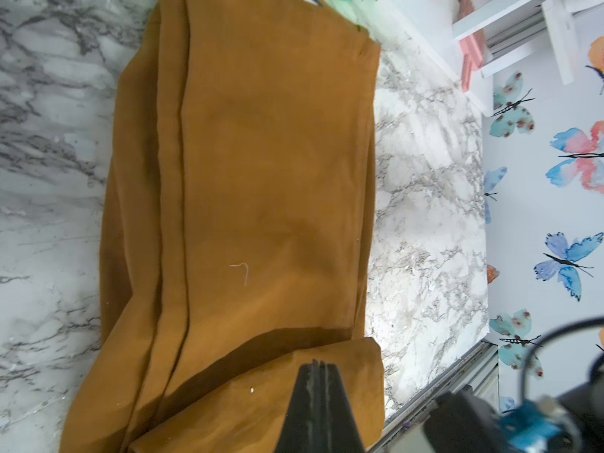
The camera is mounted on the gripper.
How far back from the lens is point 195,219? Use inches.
about 6.6 inches
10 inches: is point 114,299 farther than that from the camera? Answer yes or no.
no
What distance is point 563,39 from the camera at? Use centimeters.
about 44.9 centimeters
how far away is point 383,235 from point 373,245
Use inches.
about 1.0 inches
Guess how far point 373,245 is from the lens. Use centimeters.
about 34.4 centimeters
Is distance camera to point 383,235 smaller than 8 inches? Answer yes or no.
no
